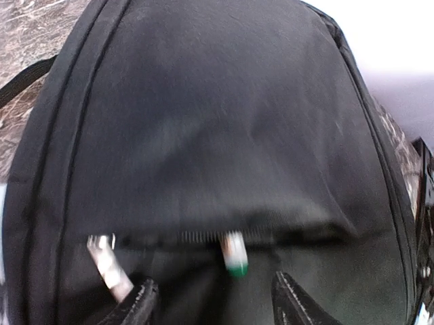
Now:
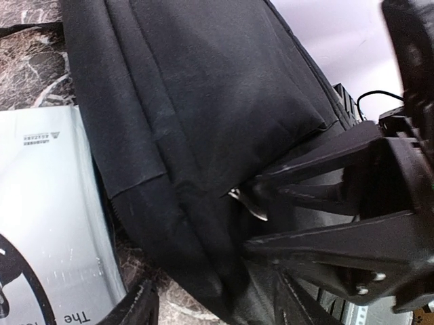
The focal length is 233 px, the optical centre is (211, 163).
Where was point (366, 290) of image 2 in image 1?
moved
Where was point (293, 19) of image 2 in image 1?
[371, 63]
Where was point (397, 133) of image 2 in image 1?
moved
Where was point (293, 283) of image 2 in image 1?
on the gripper
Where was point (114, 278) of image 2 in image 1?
out of view
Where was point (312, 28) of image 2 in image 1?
[391, 74]
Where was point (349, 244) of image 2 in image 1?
on the gripper
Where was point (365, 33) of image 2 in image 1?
out of view
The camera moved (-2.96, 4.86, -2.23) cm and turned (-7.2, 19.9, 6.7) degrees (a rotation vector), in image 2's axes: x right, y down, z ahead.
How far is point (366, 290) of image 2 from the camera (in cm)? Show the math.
Match in image 1: it moved, so can't triangulate
Depth ≈ 8.4 cm
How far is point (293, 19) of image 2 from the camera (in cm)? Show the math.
Match in image 1: (371, 63)
Lens distortion: too large to triangulate
Depth ≈ 43.0 cm
